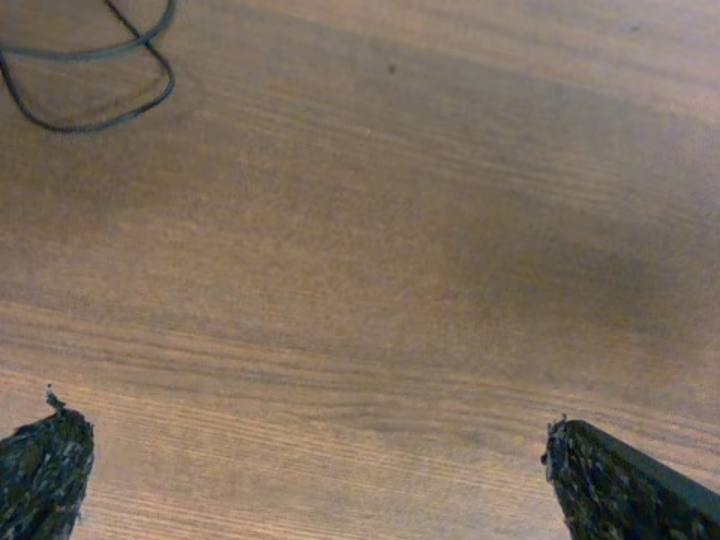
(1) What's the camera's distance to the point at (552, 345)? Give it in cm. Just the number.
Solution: 30.8
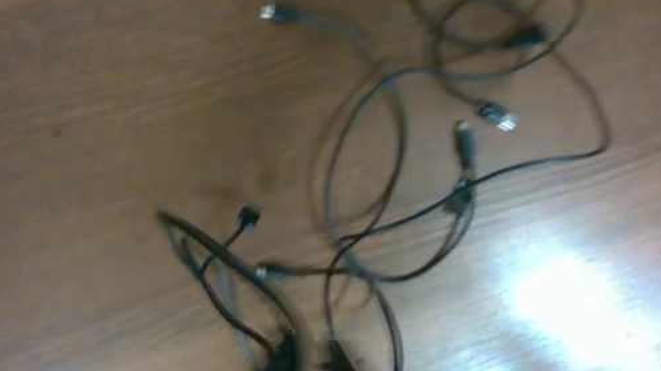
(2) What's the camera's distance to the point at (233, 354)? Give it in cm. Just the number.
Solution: 35.2
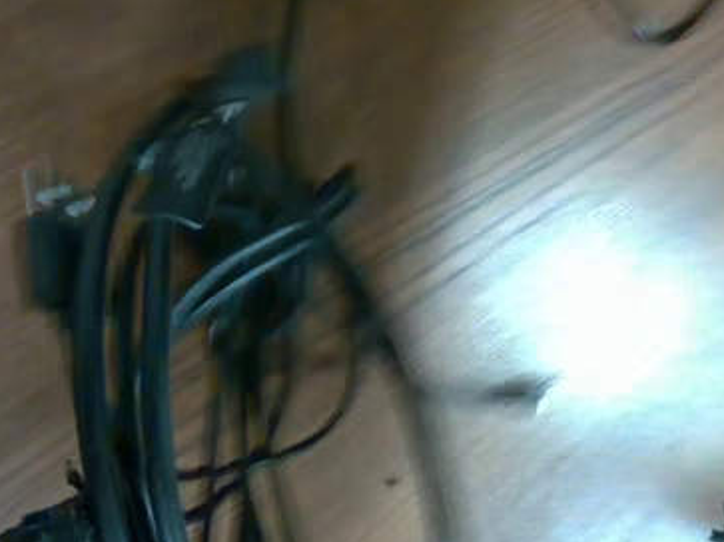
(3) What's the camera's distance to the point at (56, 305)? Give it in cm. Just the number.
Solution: 20.1
